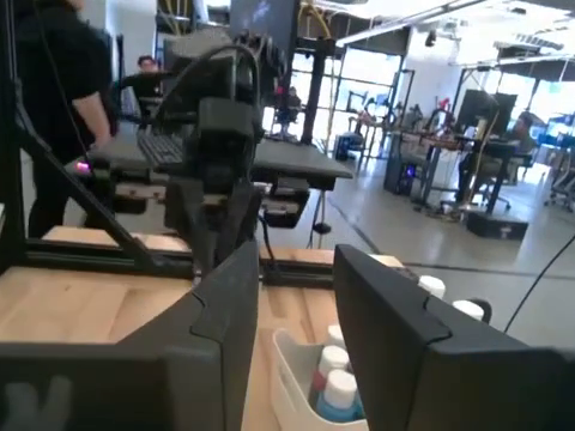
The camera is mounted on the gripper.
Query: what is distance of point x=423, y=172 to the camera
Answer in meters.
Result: Approximately 5.018 m.
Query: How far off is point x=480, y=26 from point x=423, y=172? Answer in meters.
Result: Approximately 2.051 m.
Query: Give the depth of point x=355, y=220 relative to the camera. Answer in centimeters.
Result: Approximately 405.0 cm.
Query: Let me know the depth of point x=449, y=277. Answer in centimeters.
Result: Approximately 308.1 cm.
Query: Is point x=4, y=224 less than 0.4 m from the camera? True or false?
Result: False.
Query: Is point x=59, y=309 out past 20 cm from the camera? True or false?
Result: True.
